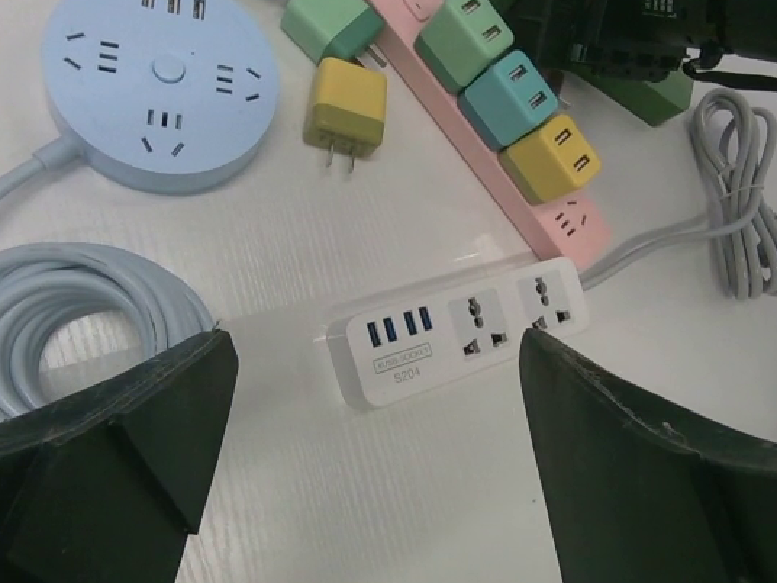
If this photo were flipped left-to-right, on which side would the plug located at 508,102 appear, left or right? left
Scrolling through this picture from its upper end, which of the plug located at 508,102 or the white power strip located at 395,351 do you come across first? the plug
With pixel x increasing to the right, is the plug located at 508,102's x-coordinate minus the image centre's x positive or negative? positive
